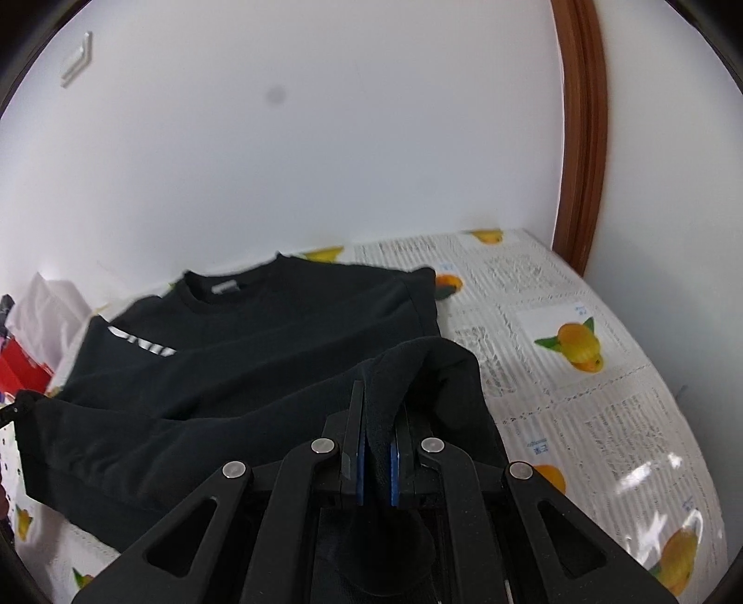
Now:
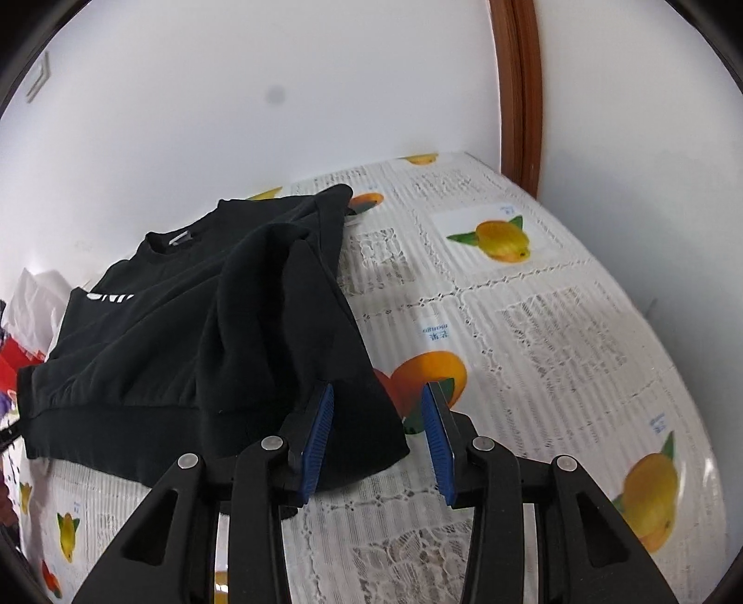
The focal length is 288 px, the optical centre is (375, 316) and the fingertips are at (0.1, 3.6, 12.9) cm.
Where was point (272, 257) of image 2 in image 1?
[427, 384]
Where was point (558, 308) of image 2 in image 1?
[626, 416]
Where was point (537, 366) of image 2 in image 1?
[613, 472]
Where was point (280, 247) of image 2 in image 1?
[434, 373]
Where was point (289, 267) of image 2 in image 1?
[444, 398]
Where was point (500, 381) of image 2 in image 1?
[588, 488]
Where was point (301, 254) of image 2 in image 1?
[461, 387]
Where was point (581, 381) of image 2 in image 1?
[641, 480]
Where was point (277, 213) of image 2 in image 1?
[354, 288]
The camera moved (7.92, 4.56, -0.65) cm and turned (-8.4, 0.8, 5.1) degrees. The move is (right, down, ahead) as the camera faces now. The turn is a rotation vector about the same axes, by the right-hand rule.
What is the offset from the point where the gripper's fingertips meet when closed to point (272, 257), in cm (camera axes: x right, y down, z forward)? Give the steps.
Match in image 1: (427, 384)
Lens distortion: small
Corrected for the turn = (427, 384) rotated by (8.4, -0.8, -5.1) degrees = (426, 336)
Parallax in x = 426 − 272 = 154 px
Pixels from centre = 426 − 375 = 51 px
Depth = (focal length × move right − pixels from centre × move ahead) ÷ parallax = (288 × 7.92 − 51 × (-0.65)) ÷ 154 = (2280.96 − (-33.15)) ÷ 154 = 2314.11 ÷ 154 = 15.0 cm
Right of the camera ≈ -5.7 cm
Down from the camera ≈ -3.3 cm
From the fingertips = (right, down, depth) − fingertips = (-5.7, -3.3, 15.0) − (0.1, 3.6, 12.9) = (-5.8, -6.9, 2.1) cm
Between the fingers? no
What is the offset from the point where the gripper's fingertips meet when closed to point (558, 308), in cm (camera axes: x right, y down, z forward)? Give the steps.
Match in image 1: (626, 416)
Lens distortion: too large to triangulate
Depth ≈ 17.4 cm
Right of the camera ≈ 12.9 cm
Down from the camera ≈ -0.6 cm
From the fingertips = (right, down, depth) − fingertips = (12.9, -0.6, 17.4) − (0.1, 3.6, 12.9) = (12.8, -4.2, 4.5) cm
Between the fingers? no
